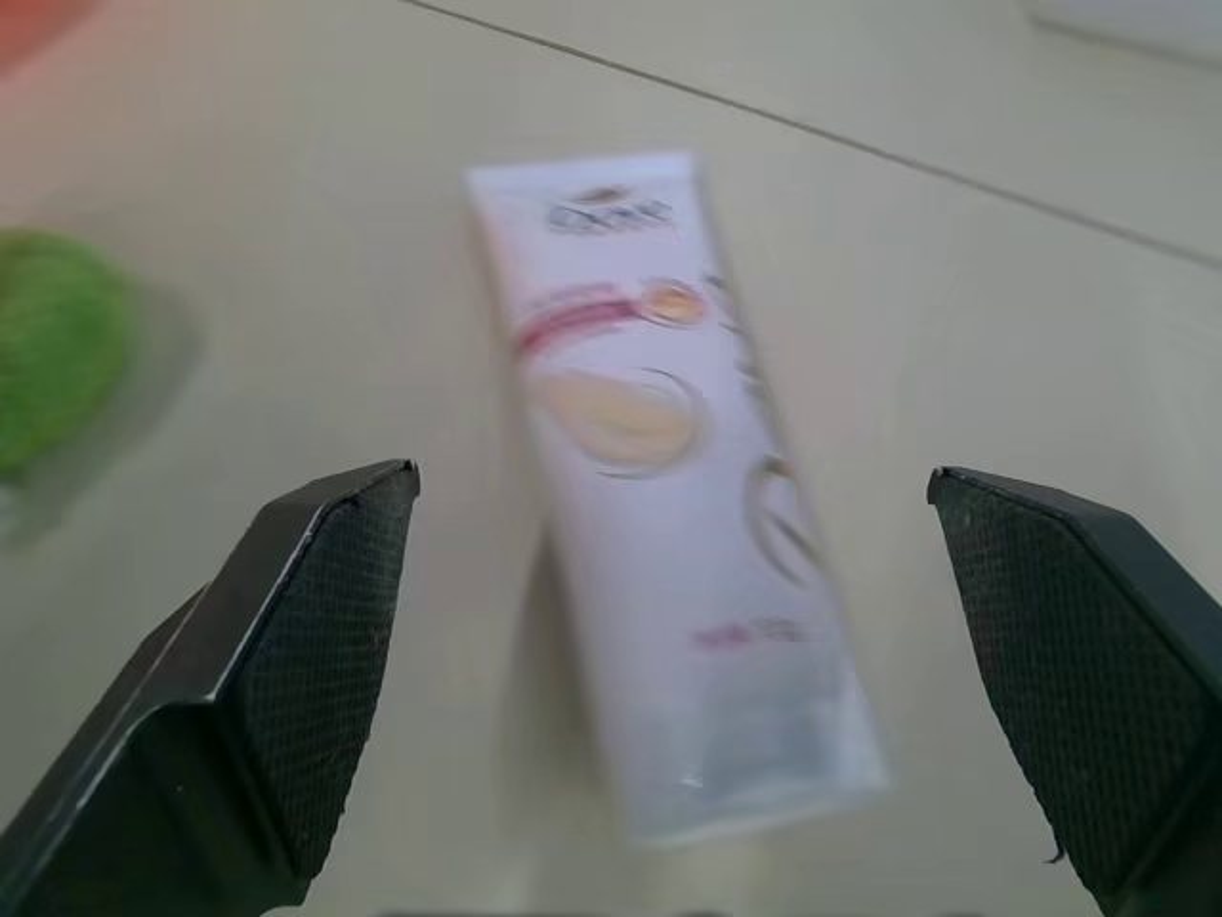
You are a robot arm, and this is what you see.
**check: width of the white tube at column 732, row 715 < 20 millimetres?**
nope

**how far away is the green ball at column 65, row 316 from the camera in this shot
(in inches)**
5.6 inches

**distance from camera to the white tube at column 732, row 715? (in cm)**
12.2 centimetres

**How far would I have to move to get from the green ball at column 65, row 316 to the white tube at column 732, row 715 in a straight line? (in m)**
0.142 metres

